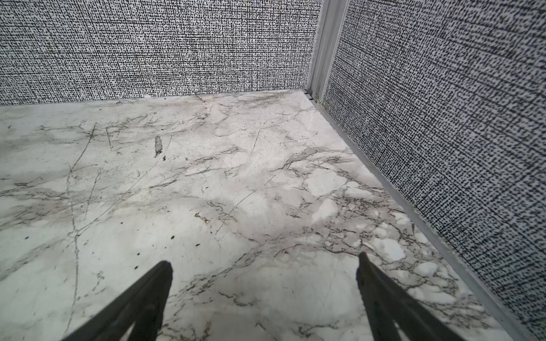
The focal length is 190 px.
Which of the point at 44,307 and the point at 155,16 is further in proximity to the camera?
the point at 155,16

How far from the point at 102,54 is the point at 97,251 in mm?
321

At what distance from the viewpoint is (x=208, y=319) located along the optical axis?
0.147m

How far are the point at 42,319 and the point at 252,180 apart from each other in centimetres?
20.2

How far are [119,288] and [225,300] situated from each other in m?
0.089

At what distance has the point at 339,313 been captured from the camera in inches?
6.06

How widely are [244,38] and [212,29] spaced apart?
0.057m

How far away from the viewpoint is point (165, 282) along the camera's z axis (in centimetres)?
8.5

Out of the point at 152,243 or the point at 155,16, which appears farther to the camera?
the point at 155,16

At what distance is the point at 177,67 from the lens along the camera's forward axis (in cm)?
36.3

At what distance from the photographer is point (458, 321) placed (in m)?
0.155

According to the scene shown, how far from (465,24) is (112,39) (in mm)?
498

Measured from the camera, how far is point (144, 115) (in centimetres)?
33.6

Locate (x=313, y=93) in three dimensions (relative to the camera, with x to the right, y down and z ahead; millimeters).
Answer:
(113, -160, 451)

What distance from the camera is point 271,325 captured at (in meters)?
0.146

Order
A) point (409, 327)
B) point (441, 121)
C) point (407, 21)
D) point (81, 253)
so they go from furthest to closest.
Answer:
point (407, 21), point (441, 121), point (81, 253), point (409, 327)

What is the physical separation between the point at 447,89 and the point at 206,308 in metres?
0.350

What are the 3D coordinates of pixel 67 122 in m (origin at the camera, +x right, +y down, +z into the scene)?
(-0.321, -0.066, 0.308)

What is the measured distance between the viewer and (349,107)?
406 mm

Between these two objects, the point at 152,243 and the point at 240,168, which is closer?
the point at 152,243

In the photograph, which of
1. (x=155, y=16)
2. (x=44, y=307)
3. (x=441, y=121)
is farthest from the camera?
(x=155, y=16)

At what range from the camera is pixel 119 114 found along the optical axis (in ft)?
1.097

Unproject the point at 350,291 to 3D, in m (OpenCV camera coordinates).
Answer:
(0.074, 0.102, 0.165)
